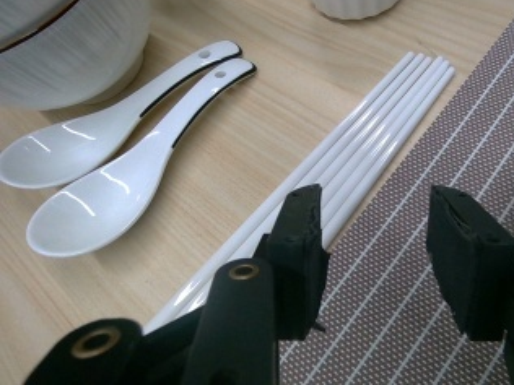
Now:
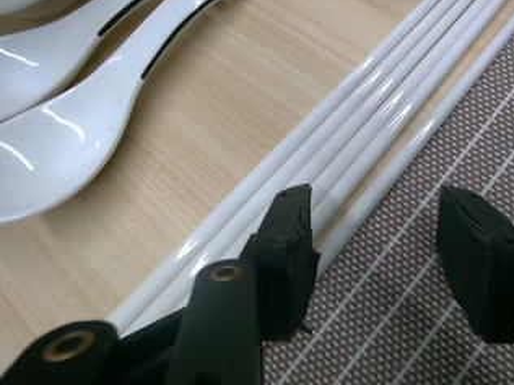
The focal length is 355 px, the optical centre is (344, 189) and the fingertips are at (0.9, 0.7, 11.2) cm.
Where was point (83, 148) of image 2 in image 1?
[129, 200]
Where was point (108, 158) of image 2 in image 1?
[146, 206]
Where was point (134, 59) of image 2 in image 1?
[167, 132]
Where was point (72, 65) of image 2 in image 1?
[120, 139]
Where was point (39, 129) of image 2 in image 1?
[98, 186]
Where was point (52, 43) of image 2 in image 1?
[106, 123]
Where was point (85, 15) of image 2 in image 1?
[131, 102]
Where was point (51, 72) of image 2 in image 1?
[104, 144]
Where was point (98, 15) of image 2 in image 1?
[140, 102]
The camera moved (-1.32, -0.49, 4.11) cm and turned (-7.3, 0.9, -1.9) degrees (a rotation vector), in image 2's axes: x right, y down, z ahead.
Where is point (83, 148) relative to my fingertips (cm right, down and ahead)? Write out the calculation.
Same point in image 1: (129, 200)
Lens distortion: small
Corrected for the turn = (129, 200) rotated by (7.3, -0.9, 1.9) degrees = (121, 147)
Disparity in x = 121 - 83 = 38 px
Pixels from centre = 121 - 344 = -223 px
Depth = (focal length * move right - pixels from centre * move ahead) / disparity = (355 * (-1.32) - (-223) * 4.11) / 38 = (-468.6 - (-916.53)) / 38 = 447.93 / 38 = 11.8 cm
Right of the camera = (x - centre x) * depth / focal length = (83 - 344) * 11.8 / 355 = -8.7 cm
Down from the camera = (y - centre y) * depth / focal length = (148 - 189) * 11.8 / 355 = -1.4 cm
Offset = (right, down, depth) - fingertips = (-8.7, -1.4, 11.8) - (0.9, 0.7, 11.2) = (-9.6, -2.1, 0.6) cm
Is that point where the fingertips would close? no
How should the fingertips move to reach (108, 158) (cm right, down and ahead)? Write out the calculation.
Same point in image 1: (146, 206)
Lens distortion: small
Corrected for the turn = (146, 206) rotated by (7.3, -0.9, 1.9) degrees = (138, 154)
Disparity in x = 138 - 108 = 30 px
Pixels from centre = 138 - 344 = -206 px
Depth = (focal length * move right - pixels from centre * move ahead) / disparity = (355 * (-1.32) - (-206) * 4.11) / 30 = (-468.6 - (-846.66)) / 30 = 378.06 / 30 = 12.6 cm
Right of the camera = (x - centre x) * depth / focal length = (108 - 344) * 12.6 / 355 = -8.4 cm
Down from the camera = (y - centre y) * depth / focal length = (158 - 189) * 12.6 / 355 = -1.1 cm
Offset = (right, down, depth) - fingertips = (-8.4, -1.1, 12.6) - (0.9, 0.7, 11.2) = (-9.3, -1.8, 1.4) cm
Is that point where the fingertips would close? no
